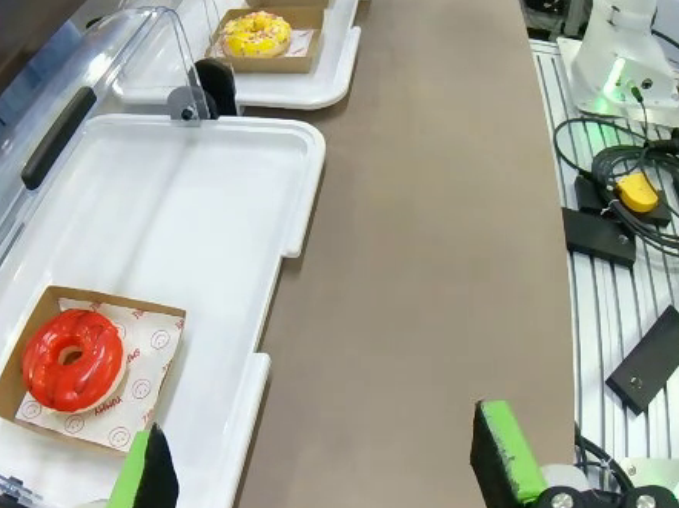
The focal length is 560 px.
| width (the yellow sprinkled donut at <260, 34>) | 3.6 inches |
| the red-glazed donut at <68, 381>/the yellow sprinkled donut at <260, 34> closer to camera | the red-glazed donut |
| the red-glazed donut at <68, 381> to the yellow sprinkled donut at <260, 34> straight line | 20.0 inches |
